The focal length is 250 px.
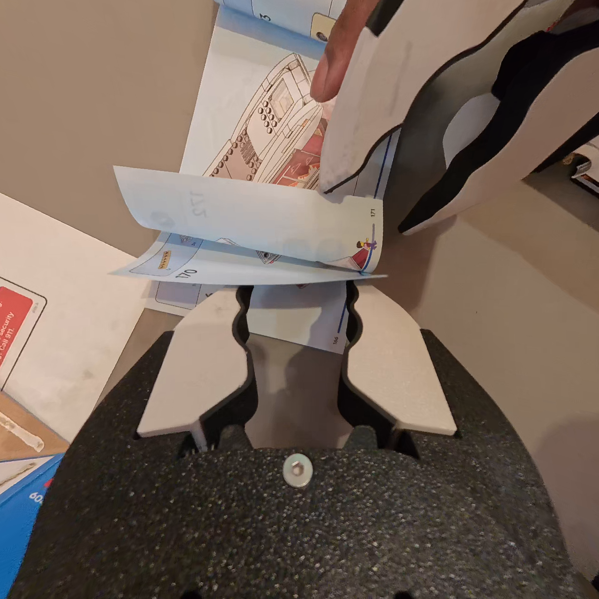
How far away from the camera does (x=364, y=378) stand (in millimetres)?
73

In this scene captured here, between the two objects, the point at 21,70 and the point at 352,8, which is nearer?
the point at 352,8

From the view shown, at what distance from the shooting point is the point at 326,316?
0.539ft

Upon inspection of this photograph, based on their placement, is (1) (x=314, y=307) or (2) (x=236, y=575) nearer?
(2) (x=236, y=575)

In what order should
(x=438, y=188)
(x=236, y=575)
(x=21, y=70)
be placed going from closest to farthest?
1. (x=236, y=575)
2. (x=438, y=188)
3. (x=21, y=70)

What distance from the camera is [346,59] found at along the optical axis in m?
0.098

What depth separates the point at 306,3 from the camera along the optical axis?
0.435 ft

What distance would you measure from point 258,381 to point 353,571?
0.434 ft

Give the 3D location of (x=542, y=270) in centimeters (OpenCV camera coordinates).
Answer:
(17.4, -2.0, 18.0)

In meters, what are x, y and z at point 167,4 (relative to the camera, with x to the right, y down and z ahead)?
(-0.080, -0.179, 0.153)

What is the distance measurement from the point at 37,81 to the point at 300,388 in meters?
0.244

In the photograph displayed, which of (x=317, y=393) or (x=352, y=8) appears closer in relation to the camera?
(x=352, y=8)

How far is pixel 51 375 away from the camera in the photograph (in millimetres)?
153

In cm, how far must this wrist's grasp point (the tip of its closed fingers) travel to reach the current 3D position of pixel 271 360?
5.7

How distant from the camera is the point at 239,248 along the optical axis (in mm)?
149

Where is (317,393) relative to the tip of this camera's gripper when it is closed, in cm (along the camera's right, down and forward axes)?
(1.2, 7.3, 2.5)

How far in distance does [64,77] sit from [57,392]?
18.9 cm

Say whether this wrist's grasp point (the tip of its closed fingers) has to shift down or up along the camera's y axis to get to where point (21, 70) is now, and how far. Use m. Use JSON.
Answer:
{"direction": "up", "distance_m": 0.124}

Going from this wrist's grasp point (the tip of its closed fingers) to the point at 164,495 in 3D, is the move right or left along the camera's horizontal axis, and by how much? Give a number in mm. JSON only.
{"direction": "left", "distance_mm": 24}

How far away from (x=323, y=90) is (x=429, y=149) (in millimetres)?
99

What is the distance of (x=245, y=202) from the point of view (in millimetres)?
117

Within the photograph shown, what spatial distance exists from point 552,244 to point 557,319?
0.055 m

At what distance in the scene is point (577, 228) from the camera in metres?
0.181

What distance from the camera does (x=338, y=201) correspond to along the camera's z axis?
4.98 inches

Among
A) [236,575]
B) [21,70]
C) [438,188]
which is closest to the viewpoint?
[236,575]

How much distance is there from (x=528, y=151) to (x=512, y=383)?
6.20 inches

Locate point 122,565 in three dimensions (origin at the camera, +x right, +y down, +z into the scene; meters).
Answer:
(-0.027, 0.041, 0.039)
